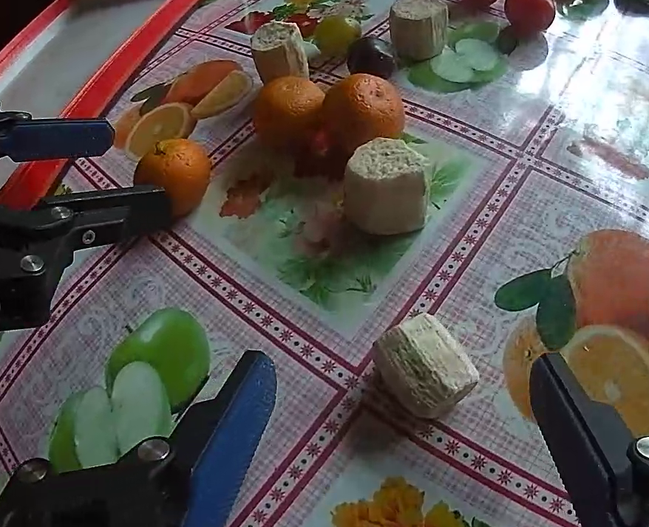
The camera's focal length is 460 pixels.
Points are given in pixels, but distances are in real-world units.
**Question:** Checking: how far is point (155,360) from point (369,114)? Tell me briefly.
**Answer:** Best guess: 4.9 inches.

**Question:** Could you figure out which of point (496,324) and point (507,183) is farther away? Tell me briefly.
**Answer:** Point (507,183).

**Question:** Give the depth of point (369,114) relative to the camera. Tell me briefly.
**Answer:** Somewhere near 6.8 inches.

